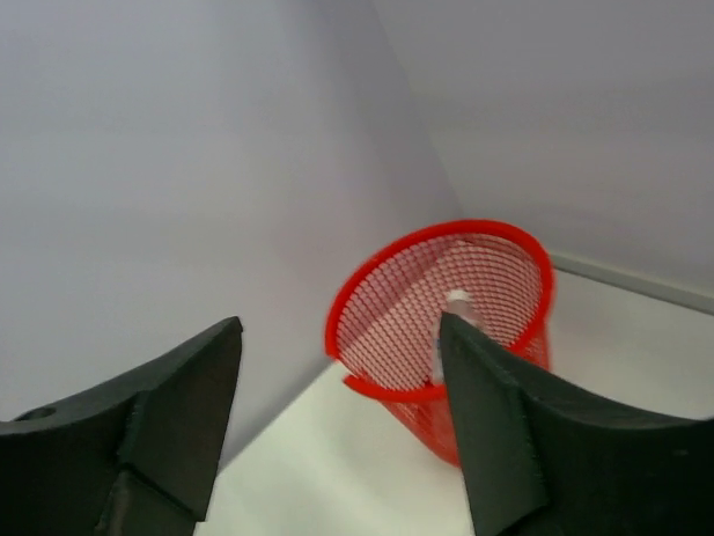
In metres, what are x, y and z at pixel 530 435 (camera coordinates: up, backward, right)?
(-0.027, -0.073, 0.028)

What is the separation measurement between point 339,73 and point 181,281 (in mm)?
388

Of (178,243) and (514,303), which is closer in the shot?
(514,303)

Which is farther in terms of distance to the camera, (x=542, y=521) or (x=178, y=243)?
(x=178, y=243)

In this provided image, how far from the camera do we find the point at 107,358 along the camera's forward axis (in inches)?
24.09

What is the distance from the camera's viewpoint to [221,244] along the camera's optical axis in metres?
0.659

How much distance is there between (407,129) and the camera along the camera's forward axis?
78.6 centimetres

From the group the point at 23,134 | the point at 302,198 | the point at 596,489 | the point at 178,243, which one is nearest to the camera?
the point at 596,489

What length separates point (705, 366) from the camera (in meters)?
0.513

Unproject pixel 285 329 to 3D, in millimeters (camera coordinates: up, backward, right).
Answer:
(-101, -752, -118)

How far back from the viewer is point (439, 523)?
51.7 cm

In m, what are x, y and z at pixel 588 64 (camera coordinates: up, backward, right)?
(0.228, -0.506, 0.259)

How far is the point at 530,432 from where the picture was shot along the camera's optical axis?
0.073m

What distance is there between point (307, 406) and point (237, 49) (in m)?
0.546

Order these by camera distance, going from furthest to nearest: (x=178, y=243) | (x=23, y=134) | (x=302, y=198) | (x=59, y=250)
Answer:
(x=302, y=198), (x=178, y=243), (x=59, y=250), (x=23, y=134)

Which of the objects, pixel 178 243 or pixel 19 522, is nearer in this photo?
pixel 19 522

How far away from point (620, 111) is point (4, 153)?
69.2 centimetres

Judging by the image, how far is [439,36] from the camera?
2.089 ft

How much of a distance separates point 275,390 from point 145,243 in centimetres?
32.6

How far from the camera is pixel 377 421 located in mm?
662

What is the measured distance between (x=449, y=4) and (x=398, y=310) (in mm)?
403

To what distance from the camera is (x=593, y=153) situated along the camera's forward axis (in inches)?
22.78

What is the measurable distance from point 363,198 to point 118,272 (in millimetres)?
389
